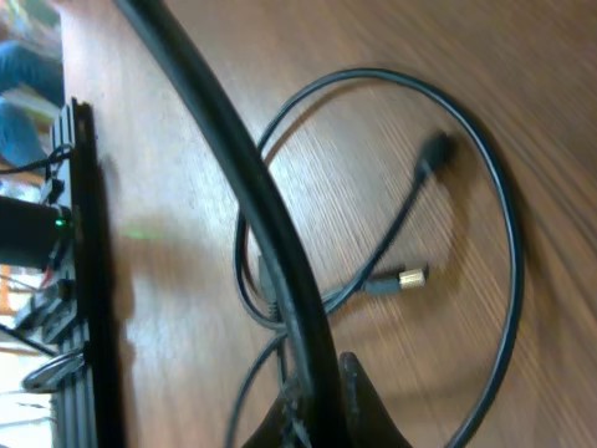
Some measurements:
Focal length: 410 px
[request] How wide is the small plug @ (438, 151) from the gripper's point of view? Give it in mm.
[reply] 16 millimeters
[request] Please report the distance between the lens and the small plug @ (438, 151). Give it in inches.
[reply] 8.0 inches
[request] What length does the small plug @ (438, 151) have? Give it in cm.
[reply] 2.4 centimeters
